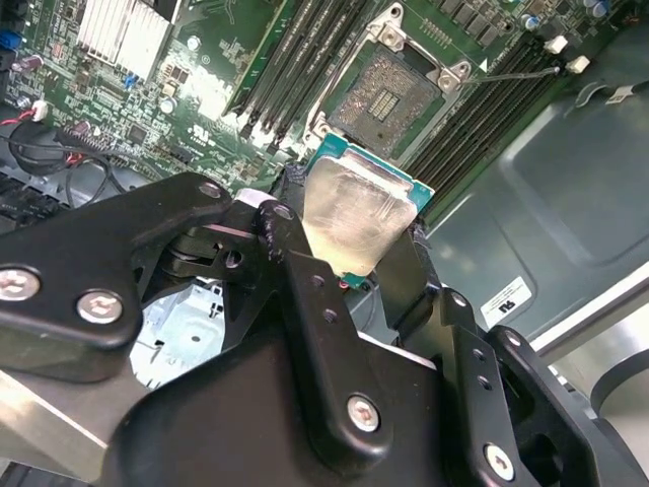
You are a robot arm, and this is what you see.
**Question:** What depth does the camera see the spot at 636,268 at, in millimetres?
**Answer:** Approx. 159 millimetres

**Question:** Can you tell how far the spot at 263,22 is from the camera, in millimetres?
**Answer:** Approx. 241 millimetres

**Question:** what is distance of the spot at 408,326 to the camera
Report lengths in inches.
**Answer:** Approx. 4.9 inches

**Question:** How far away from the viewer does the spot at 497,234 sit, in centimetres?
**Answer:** Approx. 25.2 centimetres

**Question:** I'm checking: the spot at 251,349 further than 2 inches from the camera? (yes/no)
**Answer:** Yes

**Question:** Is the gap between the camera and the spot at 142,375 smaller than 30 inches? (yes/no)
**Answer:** Yes

